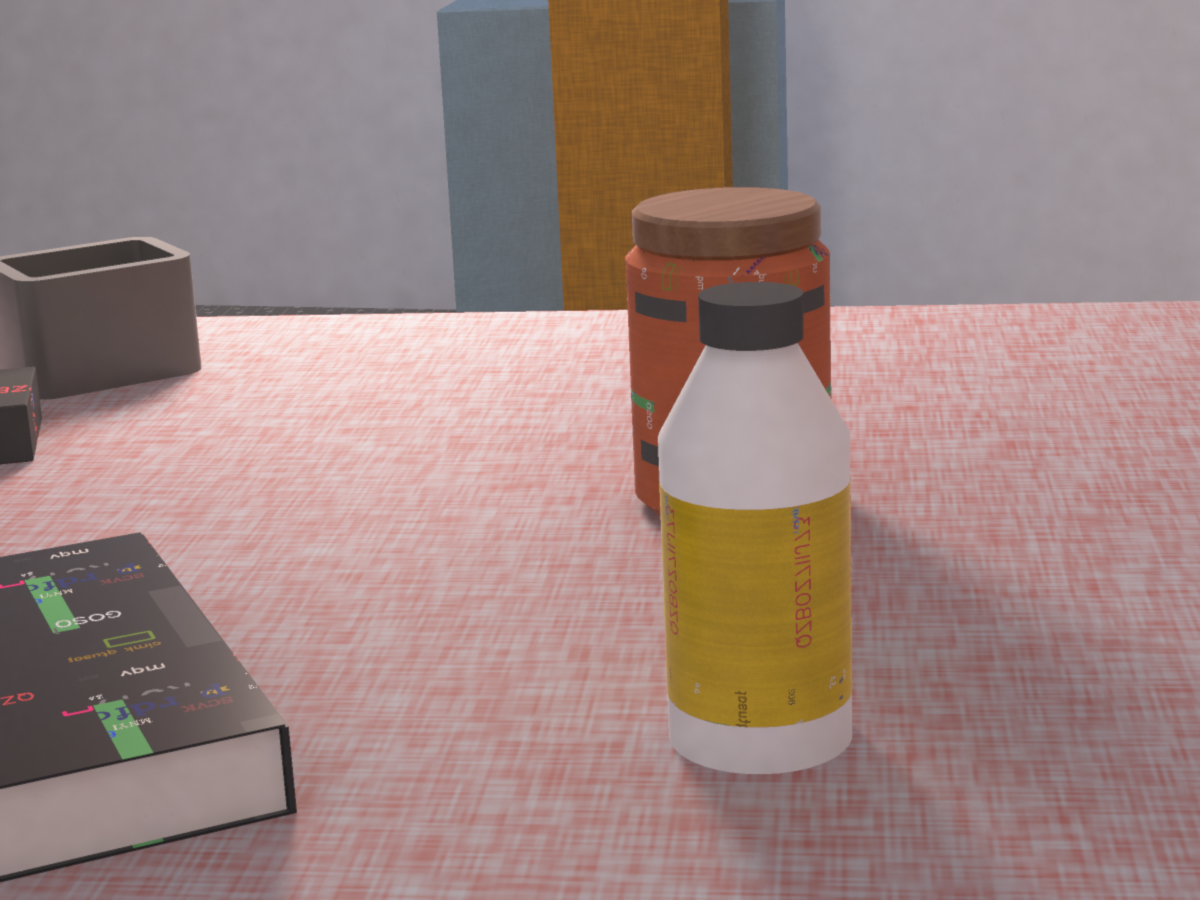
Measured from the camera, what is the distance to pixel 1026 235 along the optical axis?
4.032 meters

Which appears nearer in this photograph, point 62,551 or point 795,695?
point 795,695

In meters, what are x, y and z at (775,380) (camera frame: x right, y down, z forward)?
(0.050, -0.020, 0.590)

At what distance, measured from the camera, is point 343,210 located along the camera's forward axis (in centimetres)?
437.1

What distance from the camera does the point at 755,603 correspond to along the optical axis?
59.8 centimetres

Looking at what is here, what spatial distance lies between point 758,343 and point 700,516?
0.052 metres

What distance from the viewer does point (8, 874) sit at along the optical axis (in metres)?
0.573

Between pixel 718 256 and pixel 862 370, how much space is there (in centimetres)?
26.4

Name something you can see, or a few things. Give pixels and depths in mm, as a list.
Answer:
- bin (99, 315): 1048 mm

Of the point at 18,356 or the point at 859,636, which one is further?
the point at 18,356

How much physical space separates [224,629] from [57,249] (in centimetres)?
42.5

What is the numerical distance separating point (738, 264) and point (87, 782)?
0.327m

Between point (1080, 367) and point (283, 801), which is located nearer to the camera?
point (283, 801)

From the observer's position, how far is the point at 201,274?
4.497 metres

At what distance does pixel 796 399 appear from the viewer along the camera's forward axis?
59.1 centimetres

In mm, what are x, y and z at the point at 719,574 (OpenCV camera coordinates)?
(34, 36, 598)

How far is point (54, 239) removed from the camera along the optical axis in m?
4.561

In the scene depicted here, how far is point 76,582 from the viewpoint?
712 millimetres
